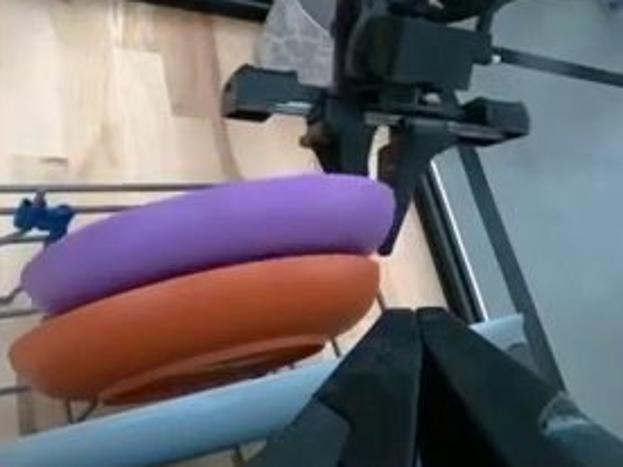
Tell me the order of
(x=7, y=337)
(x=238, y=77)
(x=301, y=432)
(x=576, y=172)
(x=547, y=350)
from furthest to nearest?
(x=576, y=172) → (x=547, y=350) → (x=7, y=337) → (x=238, y=77) → (x=301, y=432)

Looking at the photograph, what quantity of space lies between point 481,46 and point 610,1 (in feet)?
8.977

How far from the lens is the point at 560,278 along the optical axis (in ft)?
6.194

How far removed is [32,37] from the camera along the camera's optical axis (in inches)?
22.81

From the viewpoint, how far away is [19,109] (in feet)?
1.788

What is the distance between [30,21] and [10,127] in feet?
0.349

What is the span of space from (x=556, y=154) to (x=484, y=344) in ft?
7.158

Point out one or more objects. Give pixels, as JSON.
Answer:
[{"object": "orange plate", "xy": [192, 323]}]

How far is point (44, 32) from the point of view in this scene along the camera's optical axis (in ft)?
1.927

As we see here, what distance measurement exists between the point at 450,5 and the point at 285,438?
37.4 centimetres

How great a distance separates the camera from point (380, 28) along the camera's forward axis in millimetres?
377

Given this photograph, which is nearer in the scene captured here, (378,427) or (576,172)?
(378,427)

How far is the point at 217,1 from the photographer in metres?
0.669

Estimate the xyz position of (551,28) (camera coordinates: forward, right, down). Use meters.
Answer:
(2.466, 0.837, -0.715)

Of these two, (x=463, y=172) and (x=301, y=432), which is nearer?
(x=301, y=432)

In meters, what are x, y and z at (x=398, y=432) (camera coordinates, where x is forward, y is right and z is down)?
(0.066, 0.008, 0.018)

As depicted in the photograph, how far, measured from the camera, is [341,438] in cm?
6.5

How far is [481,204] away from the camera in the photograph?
188.4cm
